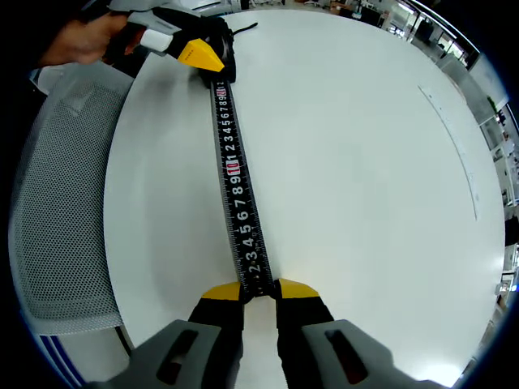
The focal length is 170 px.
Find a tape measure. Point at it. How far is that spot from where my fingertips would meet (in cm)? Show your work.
Where the fingertips would meet: pixel (267, 278), depth ~ 12.5 cm
Tape measure: pixel (244, 228), depth ~ 12.0 cm
Forward = object depth - fingertip depth = 12.0 - 12.5 = -0.5 cm
Right of the fingertips ~ -1.7 cm
Down from the fingertips ~ -4.2 cm
Distance = sqrt(forward**2 + right**2 + down**2) = sqrt((-0.5)**2 + (-1.7)**2 + (-4.2)**2) = 4.6 cm
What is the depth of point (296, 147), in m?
0.151
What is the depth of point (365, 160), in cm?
14.6
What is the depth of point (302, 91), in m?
0.168
